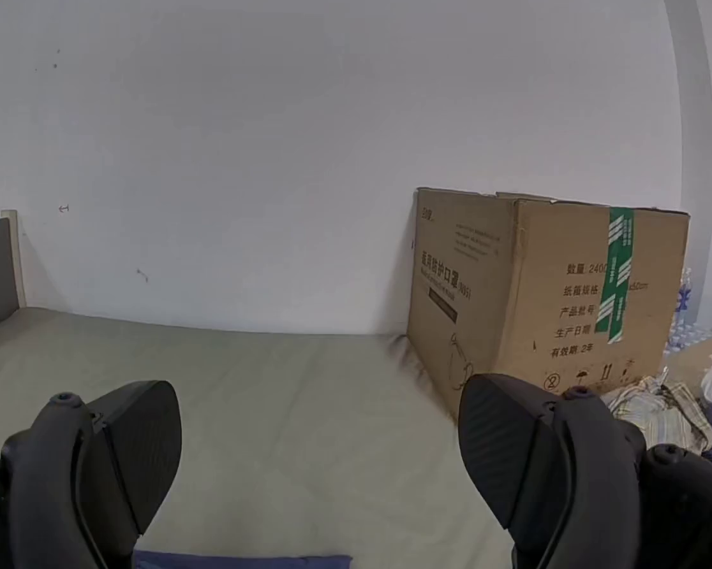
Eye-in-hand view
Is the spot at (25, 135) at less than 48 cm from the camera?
no

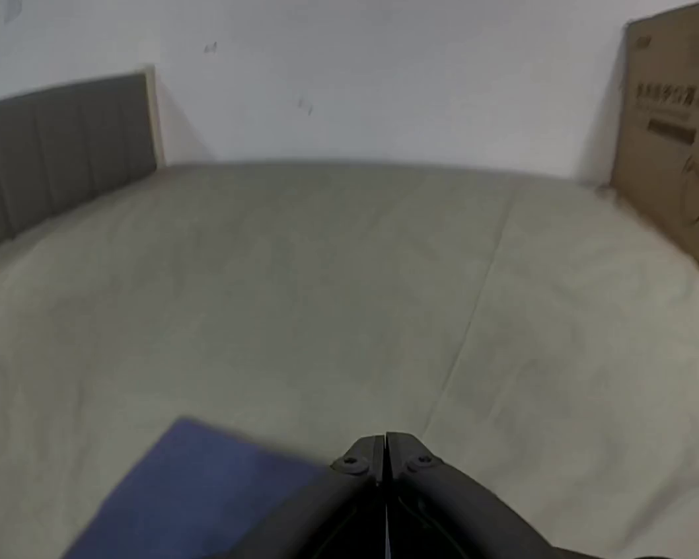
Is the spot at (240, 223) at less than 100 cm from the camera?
yes

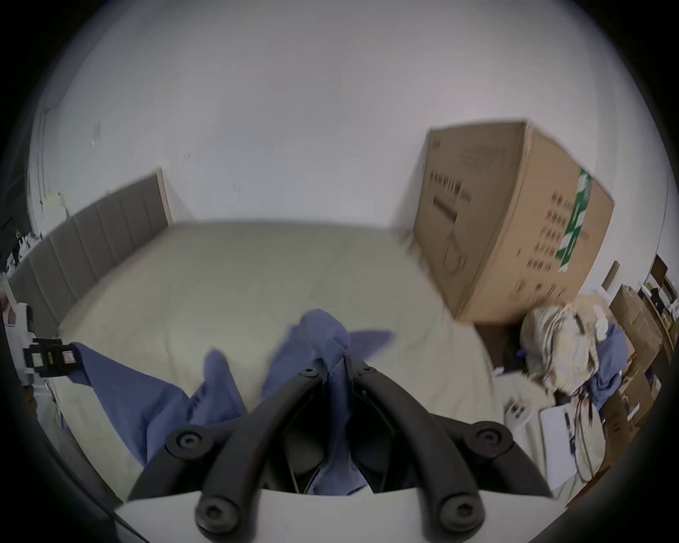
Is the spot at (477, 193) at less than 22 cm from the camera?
no

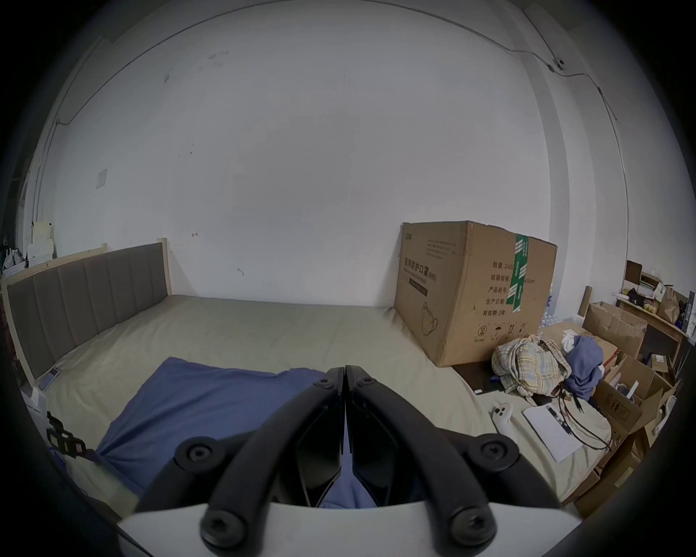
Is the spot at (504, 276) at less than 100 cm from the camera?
yes

